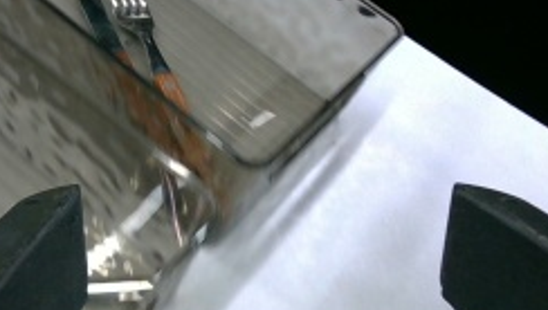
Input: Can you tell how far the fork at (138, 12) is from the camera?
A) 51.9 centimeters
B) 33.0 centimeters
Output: B
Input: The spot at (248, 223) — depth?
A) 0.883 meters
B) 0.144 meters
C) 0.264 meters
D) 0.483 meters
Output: C
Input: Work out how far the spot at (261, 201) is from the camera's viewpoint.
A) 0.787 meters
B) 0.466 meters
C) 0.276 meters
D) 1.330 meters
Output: C
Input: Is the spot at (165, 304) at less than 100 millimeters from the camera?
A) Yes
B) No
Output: B
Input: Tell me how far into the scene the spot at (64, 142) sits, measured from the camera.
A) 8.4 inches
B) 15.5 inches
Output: A
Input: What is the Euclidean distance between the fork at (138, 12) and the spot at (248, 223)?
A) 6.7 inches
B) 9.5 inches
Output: A
